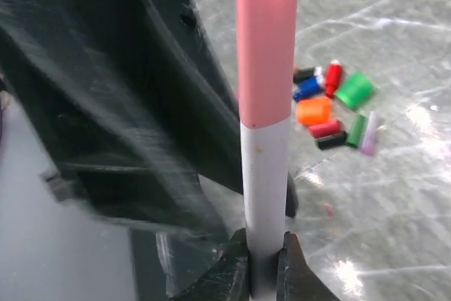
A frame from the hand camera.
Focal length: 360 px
the green pen cap seen at (357, 89) - width (cm): 3.1
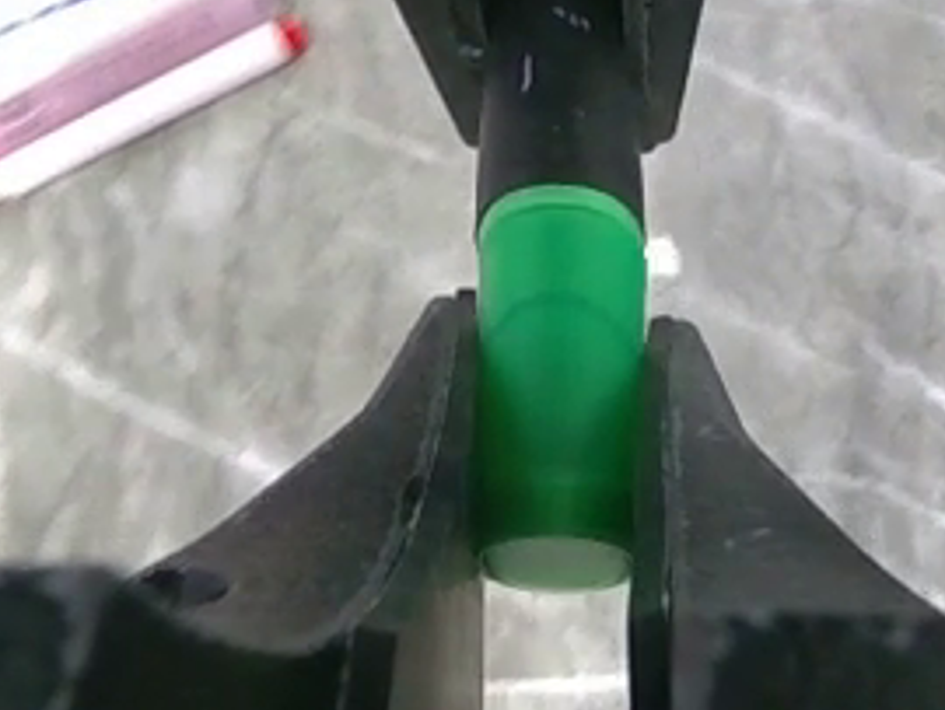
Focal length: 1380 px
the green cap seen at (561, 246) - width (cm): 1.4
